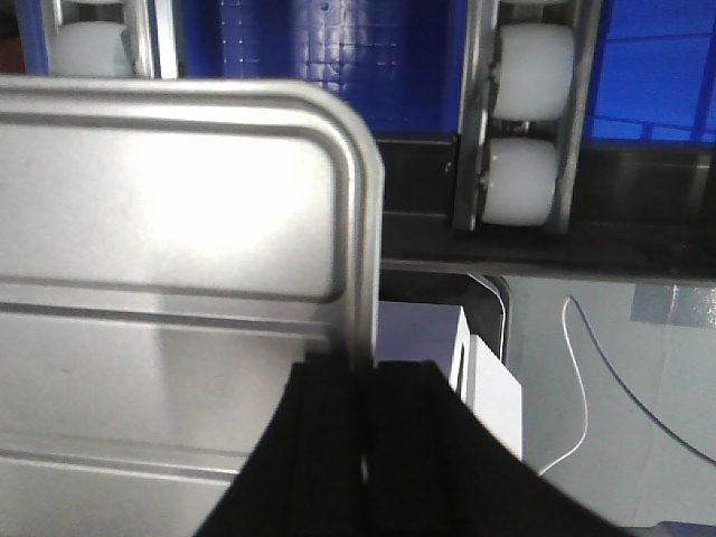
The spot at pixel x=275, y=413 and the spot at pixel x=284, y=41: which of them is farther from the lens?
The spot at pixel x=284, y=41
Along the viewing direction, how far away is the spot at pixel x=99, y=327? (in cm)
13.6 centimeters
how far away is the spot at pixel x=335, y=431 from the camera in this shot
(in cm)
9.0 centimeters
